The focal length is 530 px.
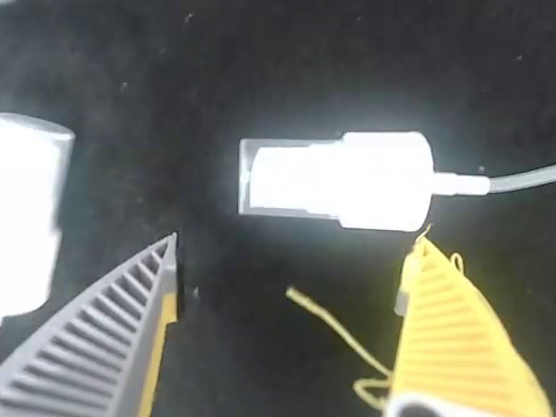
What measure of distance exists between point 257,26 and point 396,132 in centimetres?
4.5

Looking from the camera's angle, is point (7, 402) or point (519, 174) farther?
point (519, 174)

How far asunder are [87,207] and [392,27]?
3.55 inches

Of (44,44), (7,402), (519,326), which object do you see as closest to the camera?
(7,402)

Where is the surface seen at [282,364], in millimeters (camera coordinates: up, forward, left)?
(-43, 151, -1)

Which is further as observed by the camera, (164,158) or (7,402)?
(164,158)

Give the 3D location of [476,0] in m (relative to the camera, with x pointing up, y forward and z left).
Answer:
(0.052, 0.135, -0.050)

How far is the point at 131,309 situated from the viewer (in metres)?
0.10

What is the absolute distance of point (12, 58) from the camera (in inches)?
4.85

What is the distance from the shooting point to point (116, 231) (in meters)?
0.14

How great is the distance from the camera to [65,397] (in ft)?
0.27

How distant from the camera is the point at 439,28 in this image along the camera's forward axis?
0.443 ft

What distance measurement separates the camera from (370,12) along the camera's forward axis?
131 mm

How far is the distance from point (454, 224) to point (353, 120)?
0.04 metres

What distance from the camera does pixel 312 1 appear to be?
0.421 ft

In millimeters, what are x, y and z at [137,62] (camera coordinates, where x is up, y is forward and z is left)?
(36, 127, 35)

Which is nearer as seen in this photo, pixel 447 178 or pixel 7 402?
pixel 7 402

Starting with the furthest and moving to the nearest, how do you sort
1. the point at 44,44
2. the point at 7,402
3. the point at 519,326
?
the point at 519,326, the point at 44,44, the point at 7,402

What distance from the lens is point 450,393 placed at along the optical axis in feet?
0.29

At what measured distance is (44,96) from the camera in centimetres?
12.6

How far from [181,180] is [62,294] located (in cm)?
4.4

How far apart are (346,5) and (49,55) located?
0.07 meters
